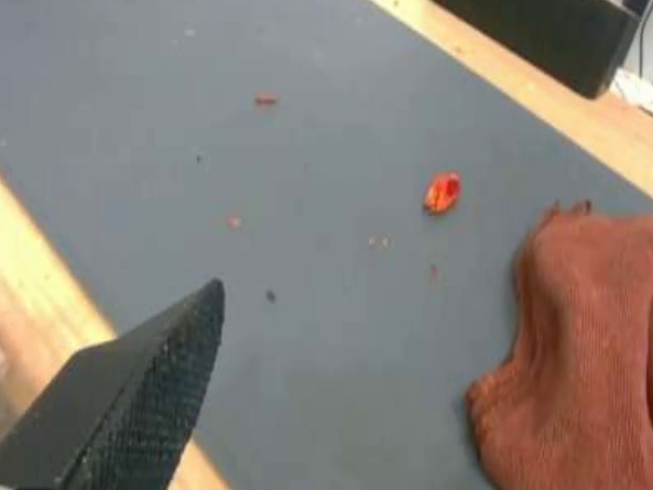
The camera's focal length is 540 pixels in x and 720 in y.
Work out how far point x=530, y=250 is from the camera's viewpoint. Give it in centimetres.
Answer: About 25.5 centimetres
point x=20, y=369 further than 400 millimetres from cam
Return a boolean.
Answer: False
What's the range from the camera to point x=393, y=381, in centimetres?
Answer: About 20.1 centimetres
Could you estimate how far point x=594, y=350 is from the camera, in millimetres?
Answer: About 184 millimetres
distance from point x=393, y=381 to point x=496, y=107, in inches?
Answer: About 11.7 inches
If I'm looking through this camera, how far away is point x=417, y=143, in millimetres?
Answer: About 352 millimetres
